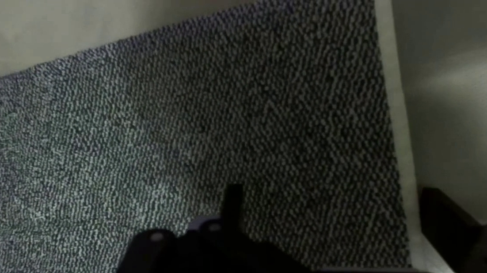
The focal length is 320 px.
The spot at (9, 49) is 0 millimetres above the floor.
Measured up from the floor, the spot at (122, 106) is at 16 millimetres.
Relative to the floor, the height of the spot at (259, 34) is 18 millimetres.
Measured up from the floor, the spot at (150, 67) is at 17 millimetres.
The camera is 182 millimetres above the floor.
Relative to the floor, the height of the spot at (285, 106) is 17 millimetres.
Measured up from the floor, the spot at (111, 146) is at 17 millimetres.
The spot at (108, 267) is 18 millimetres above the floor.
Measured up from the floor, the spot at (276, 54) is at 18 millimetres.
